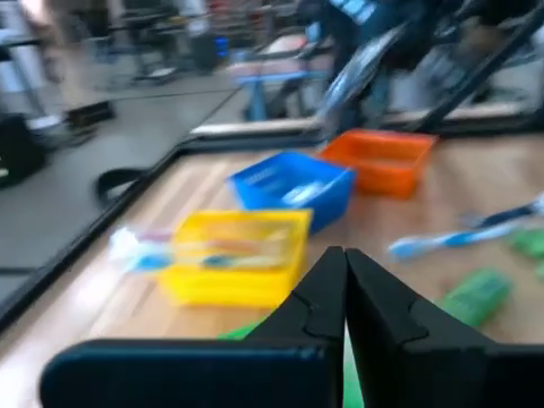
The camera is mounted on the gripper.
Question: Find the depth of the spot at pixel (x=159, y=76).
[a] 285.8 inches
[b] 203.0 inches
Answer: b

Question: Is the spot at pixel (x=313, y=198) in excess of 43 inches from the lens?
[a] No
[b] Yes
Answer: a

Question: Check which of the spot at pixel (x=219, y=240) and the spot at pixel (x=65, y=200) is farther from the camera.
[a] the spot at pixel (x=65, y=200)
[b] the spot at pixel (x=219, y=240)
Answer: a

Question: Depth estimate for the spot at pixel (x=495, y=232), please.
[a] 8.4 inches
[b] 16.2 inches
Answer: b

Question: Estimate depth: the spot at pixel (x=421, y=36).
[a] 29.3 inches
[b] 7.9 inches
[c] 15.2 inches
Answer: c

Question: Estimate depth: the spot at pixel (x=192, y=330).
[a] 15.0 inches
[b] 3.4 inches
[c] 7.1 inches
[d] 1.6 inches
Answer: a

Question: What is the distance between the spot at pixel (x=65, y=200) and the spot at pixel (x=192, y=330), measured point to point?
[a] 114.1 inches
[b] 223.1 inches
Answer: a

